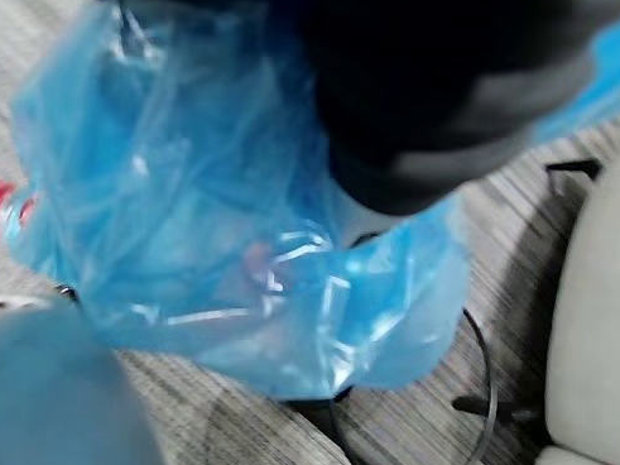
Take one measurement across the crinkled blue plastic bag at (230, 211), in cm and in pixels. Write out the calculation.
Physical size ≈ 12.4 cm
Endpoints: (55, 51), (413, 379)
Size in pixels = sqrt((413 - 55)^2 + (379 - 51)^2) = 486 px
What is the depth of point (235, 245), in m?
0.073
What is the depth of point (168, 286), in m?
0.076
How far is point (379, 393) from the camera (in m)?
0.653
